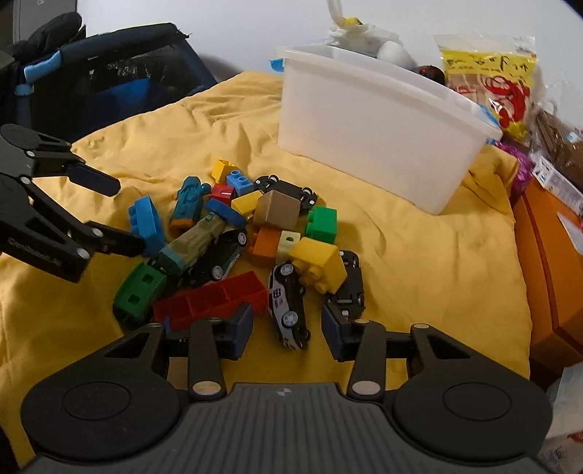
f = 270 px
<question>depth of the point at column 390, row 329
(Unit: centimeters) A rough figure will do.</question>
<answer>19 centimeters</answer>
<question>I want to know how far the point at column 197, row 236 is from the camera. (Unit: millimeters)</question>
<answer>194 millimeters</answer>
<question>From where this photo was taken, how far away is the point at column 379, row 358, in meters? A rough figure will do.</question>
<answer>0.07 meters</answer>
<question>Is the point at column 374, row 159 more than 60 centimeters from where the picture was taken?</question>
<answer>no</answer>
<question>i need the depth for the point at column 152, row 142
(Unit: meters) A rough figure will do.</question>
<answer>0.31 meters</answer>
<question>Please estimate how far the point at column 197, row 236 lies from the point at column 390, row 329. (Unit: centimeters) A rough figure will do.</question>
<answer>16 centimeters</answer>
